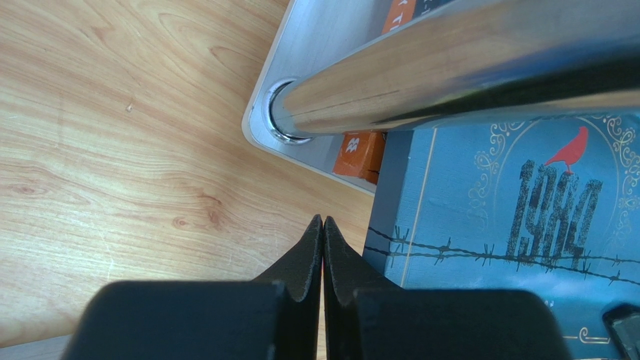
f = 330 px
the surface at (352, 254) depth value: 99 millimeters
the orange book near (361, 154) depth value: 130 millimeters
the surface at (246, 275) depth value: 216 millimeters
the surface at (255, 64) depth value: 207 millimeters
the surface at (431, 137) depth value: 109 millimeters
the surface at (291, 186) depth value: 224 millimeters
